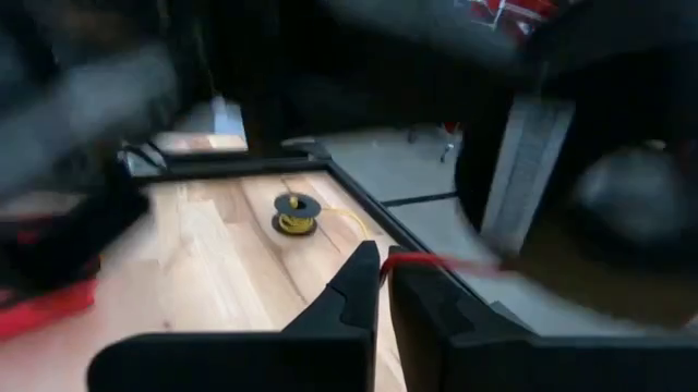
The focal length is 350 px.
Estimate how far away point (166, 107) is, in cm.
7.9
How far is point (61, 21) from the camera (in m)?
0.066
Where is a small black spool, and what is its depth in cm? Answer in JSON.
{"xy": [309, 208], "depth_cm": 50.5}
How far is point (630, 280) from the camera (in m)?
0.075
